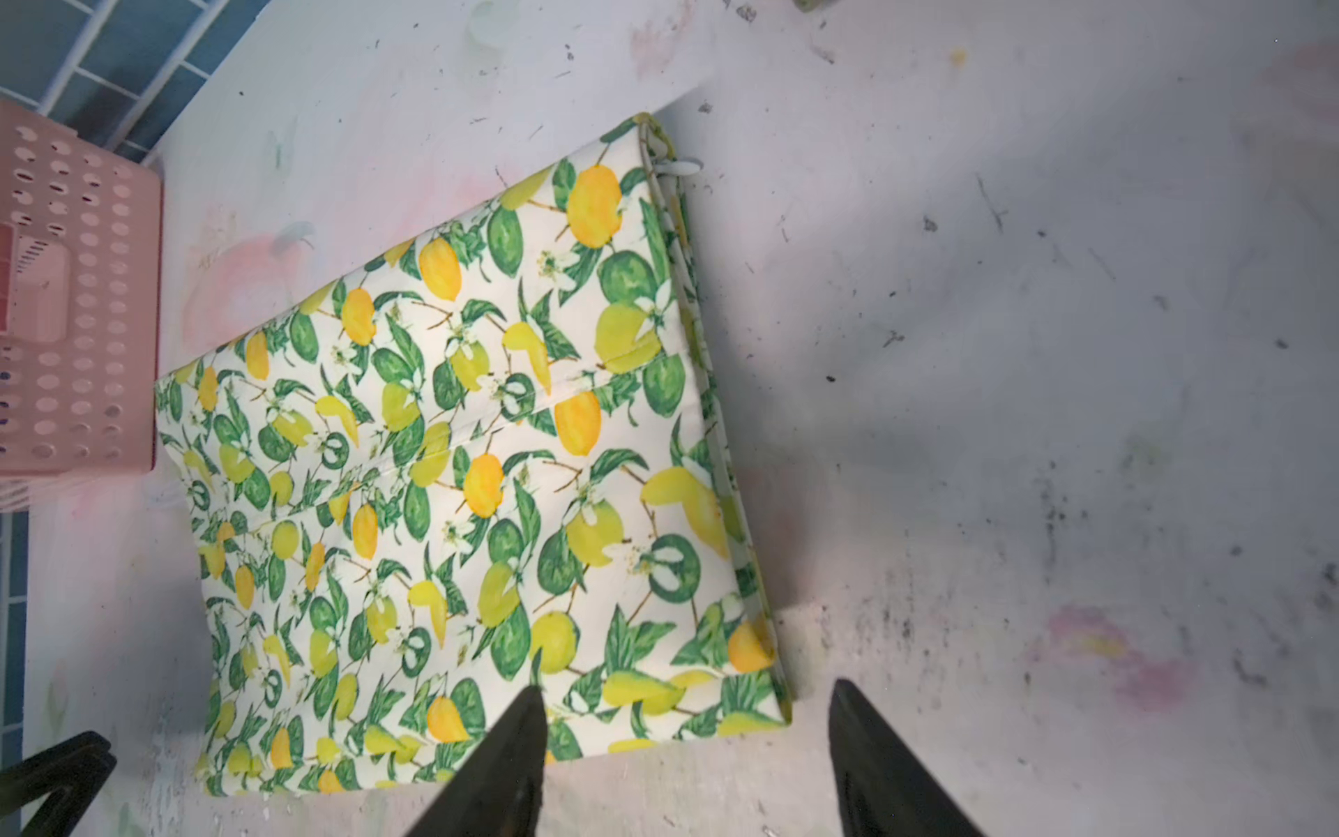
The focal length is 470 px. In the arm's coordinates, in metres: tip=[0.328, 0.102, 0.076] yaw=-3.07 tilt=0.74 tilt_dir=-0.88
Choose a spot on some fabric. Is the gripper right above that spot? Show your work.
Fabric: at (448, 451)
Going straight down, the gripper lands at: (746, 646)
Offset right in the image ≈ -0.120 m
Offset up in the image ≈ 0.055 m
Image right, in the arm's axes = (cos(yaw), sin(yaw)) = (cos(-3.07), sin(-3.07)) = (-0.997, -0.072)
Image up, in the arm's axes = (-sin(yaw), cos(yaw)) = (0.072, -0.997)
Move = offset right × image right + offset up × image up = -0.120 × (-0.997, -0.072) + 0.055 × (0.072, -0.997) = (0.124, -0.046) m
New position = tip + move = (0.328, 0.102) + (0.124, -0.046) = (0.452, 0.056) m
Length of the move = √(0.124² + (-0.046)²) = 0.132 m
Lined up (within 0.02 m)? 0.132 ≥ 0.02, so no
